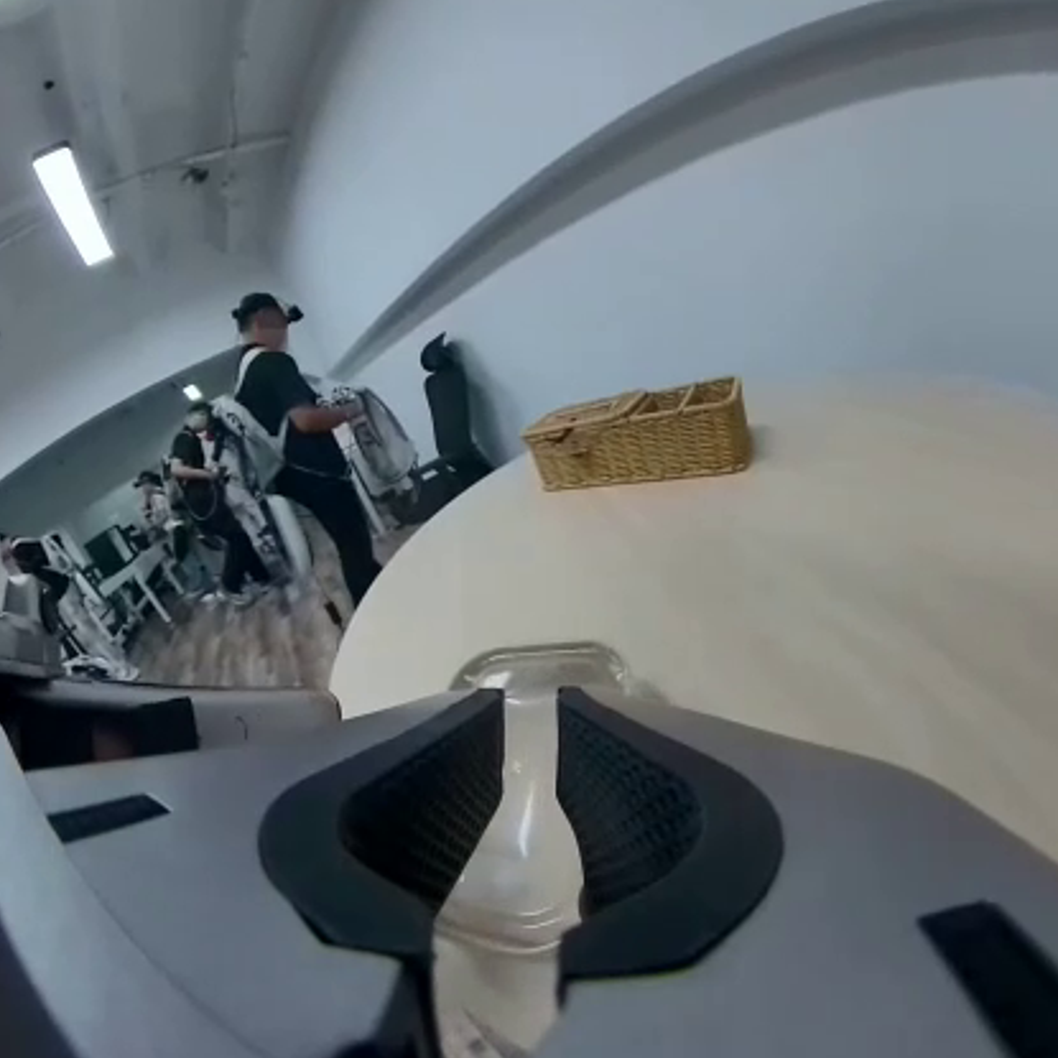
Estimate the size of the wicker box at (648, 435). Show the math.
Actual size ≈ 29.4 cm
Edge pixels: (530, 452), (745, 423)
Apparent size = √((745 - 530)² + (452 - 423)²) = 217 px
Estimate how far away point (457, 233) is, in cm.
132.7
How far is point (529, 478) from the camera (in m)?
0.683
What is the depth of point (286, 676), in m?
1.597
